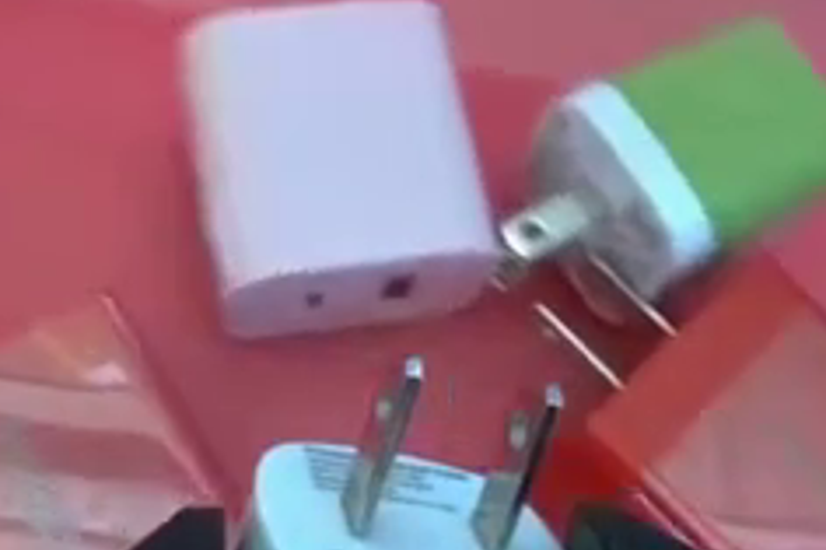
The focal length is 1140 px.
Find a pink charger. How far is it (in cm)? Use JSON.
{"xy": [344, 194], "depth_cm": 16.5}
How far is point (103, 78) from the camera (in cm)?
19.8
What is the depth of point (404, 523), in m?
0.099
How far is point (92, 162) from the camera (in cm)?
19.3
